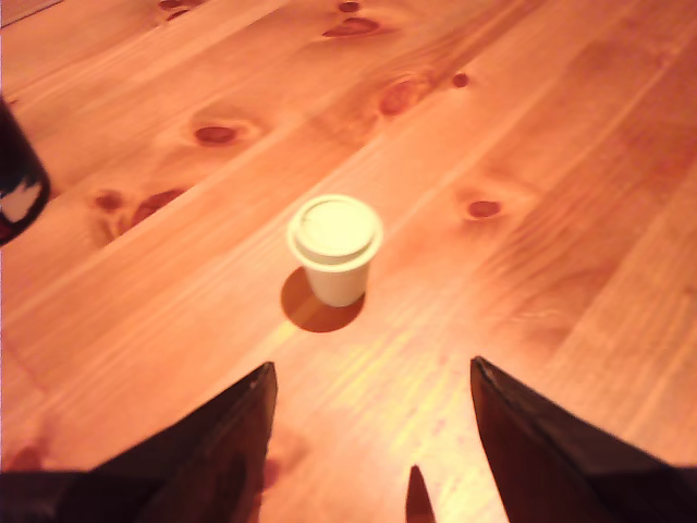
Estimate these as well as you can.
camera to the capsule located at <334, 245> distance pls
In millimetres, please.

181 millimetres

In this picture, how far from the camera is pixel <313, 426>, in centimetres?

18.5 centimetres

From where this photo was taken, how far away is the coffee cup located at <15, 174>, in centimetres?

22.9 centimetres

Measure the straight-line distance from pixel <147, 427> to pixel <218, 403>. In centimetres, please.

10.2 centimetres

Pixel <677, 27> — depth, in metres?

0.331 metres

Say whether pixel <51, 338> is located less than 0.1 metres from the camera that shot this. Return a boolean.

false

